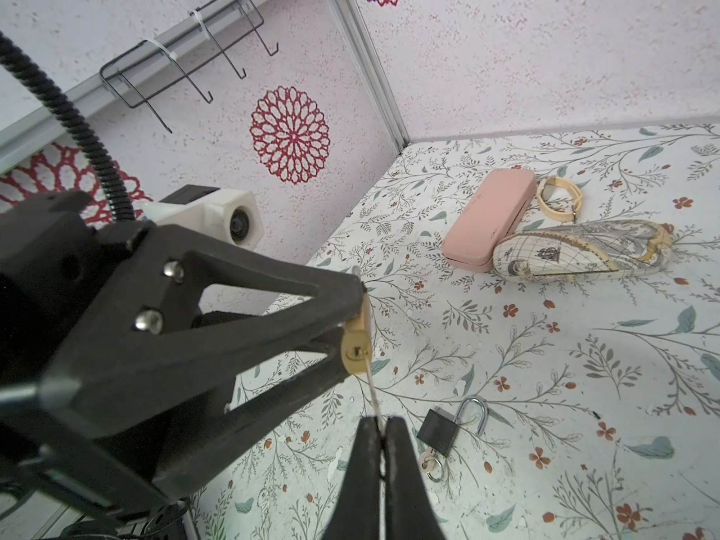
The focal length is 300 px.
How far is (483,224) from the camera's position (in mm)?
384

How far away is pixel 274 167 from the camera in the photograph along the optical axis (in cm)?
61.0

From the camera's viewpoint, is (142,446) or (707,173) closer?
(142,446)

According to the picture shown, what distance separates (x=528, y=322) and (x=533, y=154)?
296 mm

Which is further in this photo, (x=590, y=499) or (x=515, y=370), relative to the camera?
(x=515, y=370)

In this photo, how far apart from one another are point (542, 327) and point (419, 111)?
56.2 centimetres

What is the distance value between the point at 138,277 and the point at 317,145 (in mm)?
611

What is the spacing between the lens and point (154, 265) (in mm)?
105

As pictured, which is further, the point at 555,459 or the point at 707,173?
the point at 707,173

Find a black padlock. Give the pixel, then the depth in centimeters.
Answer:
[441,432], 28.1 centimeters

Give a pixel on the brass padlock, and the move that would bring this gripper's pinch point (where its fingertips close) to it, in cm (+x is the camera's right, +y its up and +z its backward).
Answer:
[357, 348], offset (-0.7, 2.0, -2.2)

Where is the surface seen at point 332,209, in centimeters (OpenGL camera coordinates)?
(-6.1, 13.3, -71.2)

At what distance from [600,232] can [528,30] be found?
0.349 m

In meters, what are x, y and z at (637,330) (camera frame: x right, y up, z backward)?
(0.250, -0.051, -0.252)

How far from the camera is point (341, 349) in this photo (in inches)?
4.89

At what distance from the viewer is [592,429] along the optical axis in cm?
23.0

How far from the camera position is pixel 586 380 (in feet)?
0.826

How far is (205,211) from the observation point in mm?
169

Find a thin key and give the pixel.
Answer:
(373, 393)

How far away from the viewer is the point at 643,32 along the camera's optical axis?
0.358 meters
